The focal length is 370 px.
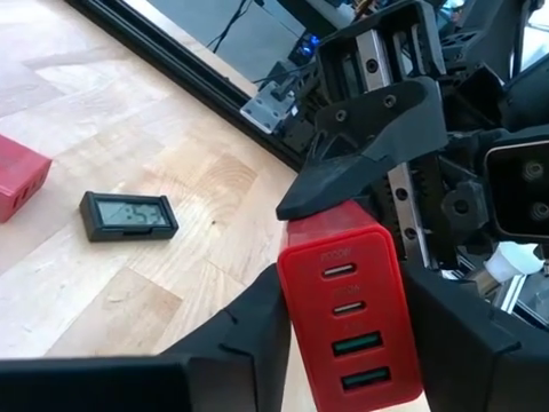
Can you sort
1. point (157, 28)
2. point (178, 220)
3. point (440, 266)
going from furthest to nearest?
point (157, 28), point (178, 220), point (440, 266)

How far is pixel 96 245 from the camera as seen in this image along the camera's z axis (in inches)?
10.47

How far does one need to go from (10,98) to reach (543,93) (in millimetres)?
380

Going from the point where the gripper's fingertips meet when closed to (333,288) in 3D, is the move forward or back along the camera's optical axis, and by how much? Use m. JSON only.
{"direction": "back", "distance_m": 0.023}

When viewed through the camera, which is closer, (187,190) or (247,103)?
(187,190)

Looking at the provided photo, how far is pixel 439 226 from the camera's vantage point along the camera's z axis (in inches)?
6.67

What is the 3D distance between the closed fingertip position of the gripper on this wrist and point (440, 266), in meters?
0.09

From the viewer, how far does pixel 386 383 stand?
3.37 inches

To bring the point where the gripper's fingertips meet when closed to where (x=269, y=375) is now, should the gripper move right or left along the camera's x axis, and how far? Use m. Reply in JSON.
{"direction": "left", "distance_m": 0.021}

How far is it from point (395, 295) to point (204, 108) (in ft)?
1.47

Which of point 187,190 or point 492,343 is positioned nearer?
point 492,343

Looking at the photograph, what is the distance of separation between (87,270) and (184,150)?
18.5 centimetres

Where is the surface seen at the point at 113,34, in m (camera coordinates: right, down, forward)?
(-0.199, -0.213, 0.482)

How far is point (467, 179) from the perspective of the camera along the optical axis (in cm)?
16.1

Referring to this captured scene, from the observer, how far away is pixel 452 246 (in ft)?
0.55

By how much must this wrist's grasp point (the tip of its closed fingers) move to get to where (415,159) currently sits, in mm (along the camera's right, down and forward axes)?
(46, -42, 61)

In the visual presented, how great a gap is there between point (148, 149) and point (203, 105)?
148 millimetres

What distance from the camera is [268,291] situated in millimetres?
85

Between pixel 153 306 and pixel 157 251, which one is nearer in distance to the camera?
pixel 153 306

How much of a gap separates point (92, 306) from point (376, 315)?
0.672ft

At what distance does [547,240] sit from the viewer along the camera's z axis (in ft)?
0.48

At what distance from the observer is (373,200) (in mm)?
187

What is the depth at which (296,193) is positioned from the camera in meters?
0.12

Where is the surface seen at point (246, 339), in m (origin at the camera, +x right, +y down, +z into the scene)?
(-0.005, 0.023, 0.064)

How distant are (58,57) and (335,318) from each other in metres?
0.42

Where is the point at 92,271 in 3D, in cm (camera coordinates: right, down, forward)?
(-11.8, 4.3, 25.1)

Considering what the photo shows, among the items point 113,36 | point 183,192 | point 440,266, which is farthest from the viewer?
point 113,36
